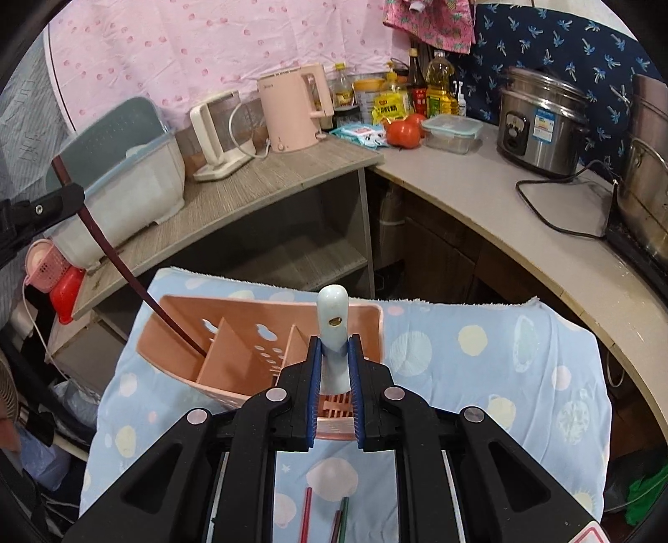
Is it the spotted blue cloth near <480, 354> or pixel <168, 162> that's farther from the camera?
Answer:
pixel <168, 162>
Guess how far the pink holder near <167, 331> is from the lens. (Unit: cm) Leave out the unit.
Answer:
19.3
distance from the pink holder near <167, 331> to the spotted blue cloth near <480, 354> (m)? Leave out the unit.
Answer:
0.309
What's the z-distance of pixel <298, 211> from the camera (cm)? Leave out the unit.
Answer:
94.1
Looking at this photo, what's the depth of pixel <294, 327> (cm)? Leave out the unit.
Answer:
17.7
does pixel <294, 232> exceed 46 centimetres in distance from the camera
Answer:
Yes
